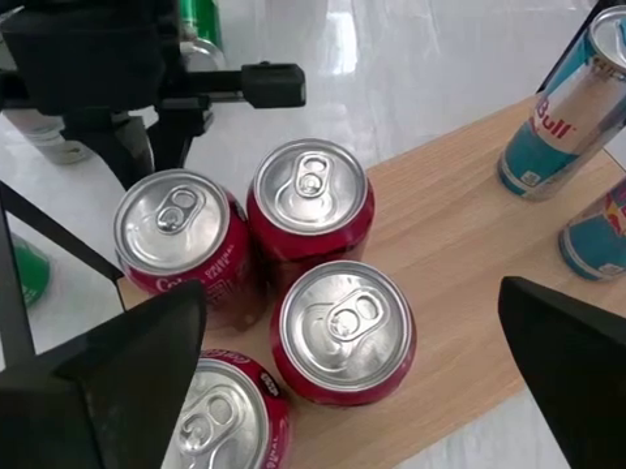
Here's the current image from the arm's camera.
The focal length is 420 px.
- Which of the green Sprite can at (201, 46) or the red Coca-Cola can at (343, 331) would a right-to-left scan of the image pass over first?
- The red Coca-Cola can
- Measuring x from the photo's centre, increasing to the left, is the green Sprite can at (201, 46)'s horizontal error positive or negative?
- Positive
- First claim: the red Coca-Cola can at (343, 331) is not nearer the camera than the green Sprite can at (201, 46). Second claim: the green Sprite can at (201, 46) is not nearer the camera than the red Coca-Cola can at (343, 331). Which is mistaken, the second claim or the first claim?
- The first claim
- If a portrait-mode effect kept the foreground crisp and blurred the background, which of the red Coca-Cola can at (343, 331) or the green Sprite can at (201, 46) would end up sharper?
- The red Coca-Cola can
